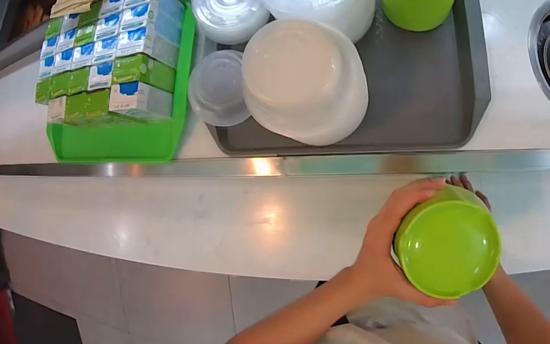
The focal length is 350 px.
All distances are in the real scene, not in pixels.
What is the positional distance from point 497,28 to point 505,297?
0.409 meters

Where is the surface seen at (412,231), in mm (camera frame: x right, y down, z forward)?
(117, 53, 281)

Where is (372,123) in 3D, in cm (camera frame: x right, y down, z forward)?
(13.9, -7.0, 47.9)

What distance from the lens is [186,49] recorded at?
0.547 meters

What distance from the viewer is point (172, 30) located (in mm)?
541

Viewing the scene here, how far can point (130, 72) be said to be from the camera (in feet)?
1.584

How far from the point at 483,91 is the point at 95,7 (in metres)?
0.669

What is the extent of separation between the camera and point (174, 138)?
1.827ft

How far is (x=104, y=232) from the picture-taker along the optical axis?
84.4 centimetres

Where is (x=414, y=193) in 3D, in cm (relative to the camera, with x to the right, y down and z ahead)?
(12.6, 2.0, 29.7)

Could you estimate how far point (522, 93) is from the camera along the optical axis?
40.2 centimetres

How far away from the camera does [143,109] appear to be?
0.497m

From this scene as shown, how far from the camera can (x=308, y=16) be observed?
382 millimetres

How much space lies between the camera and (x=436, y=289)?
0.272m

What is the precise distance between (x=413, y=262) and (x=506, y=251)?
1.189 ft

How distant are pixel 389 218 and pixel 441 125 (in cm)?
20.5

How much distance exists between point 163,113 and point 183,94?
45 mm

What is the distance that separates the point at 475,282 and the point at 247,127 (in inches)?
15.39
